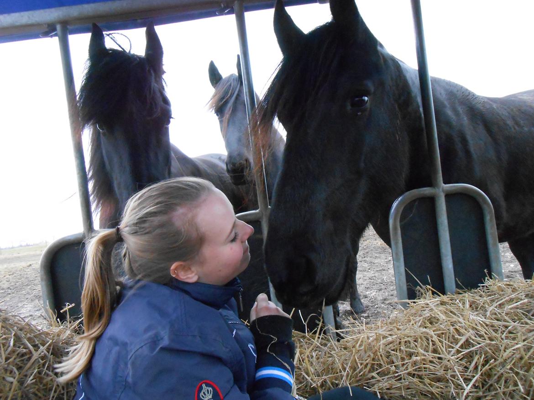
Query: how far away is the black horse at (134,128) from the vertical metal pole at (75,129)
Reply in plain English.
Result: The distance separating the vertical metal pole at (75,129) and the black horse at (134,128) is roughly 0.2 m.
Query: If I'm looking through this camera, how far away is the vertical metal pole at (75,129)? Reply in plain English.
Result: In camera coordinates, the vertical metal pole at (75,129) has a depth of 1.6 m.
